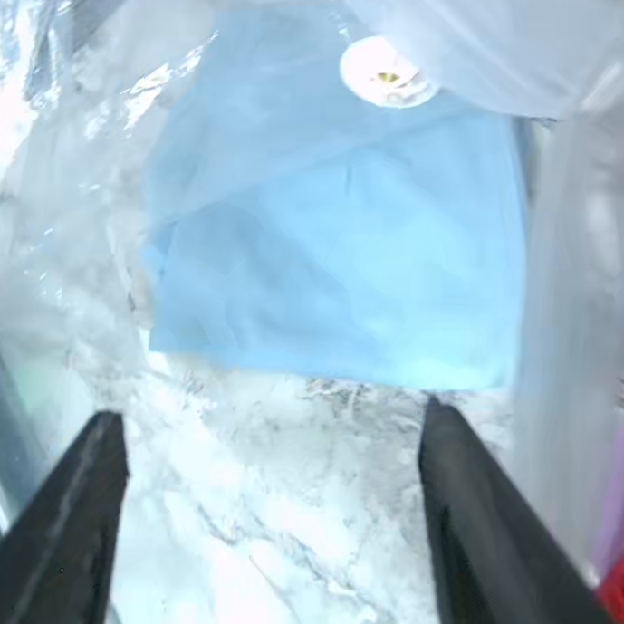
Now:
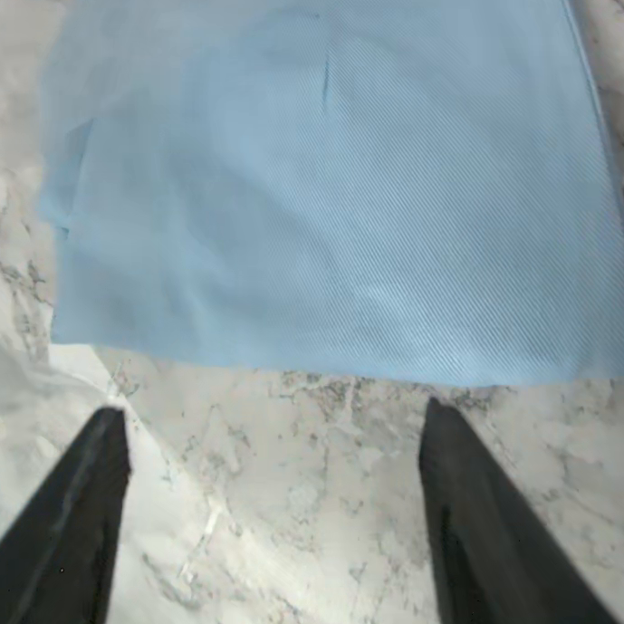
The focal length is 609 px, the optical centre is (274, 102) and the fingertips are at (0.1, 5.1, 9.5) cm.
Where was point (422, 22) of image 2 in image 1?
[417, 143]
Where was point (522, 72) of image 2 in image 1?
[481, 189]
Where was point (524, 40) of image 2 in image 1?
[486, 169]
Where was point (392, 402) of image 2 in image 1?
[381, 405]
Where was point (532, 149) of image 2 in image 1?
[484, 231]
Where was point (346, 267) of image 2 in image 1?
[355, 307]
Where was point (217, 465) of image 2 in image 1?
[255, 444]
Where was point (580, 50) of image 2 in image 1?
[519, 179]
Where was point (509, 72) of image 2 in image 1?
[473, 188]
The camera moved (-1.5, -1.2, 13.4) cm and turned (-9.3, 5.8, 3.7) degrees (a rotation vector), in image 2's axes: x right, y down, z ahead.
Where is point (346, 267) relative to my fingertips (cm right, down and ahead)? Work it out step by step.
In image 1: (355, 307)
Lens distortion: small, but non-square pixels can throw off triangulation
Depth by eye ≈ 25.7 cm
Right of the camera ≈ 3.1 cm
Down from the camera ≈ 6.5 cm
From the fingertips = (right, down, depth) - fingertips = (3.1, 6.5, 25.7) - (0.1, 5.1, 9.5) = (3.0, 1.4, 16.2) cm
Between the fingers? no
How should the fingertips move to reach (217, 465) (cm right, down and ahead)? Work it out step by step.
In image 1: (255, 444)
Lens distortion: small
Corrected for the turn = (255, 444) rotated by (9.3, -5.8, -3.7) degrees = (214, 328)
Shift in y = 328 - 465 = -137 px
Pixels from centre = 328 - 102 = 226 px
Depth = (focal length · move down - pixels from centre · move ahead) / shift = (609 · (-1.2) - 226 · 13.4) / (-137) = (-730.8 - 3028.4) / (-137) = -3759.2 / (-137) = 27.4 cm
Right of the camera ≈ -2.5 cm
Down from the camera ≈ 15.3 cm
From the fingertips = (right, down, depth) - fingertips = (-2.5, 15.3, 27.4) - (0.1, 5.1, 9.5) = (-2.6, 10.2, 17.9) cm
Between the fingers? no
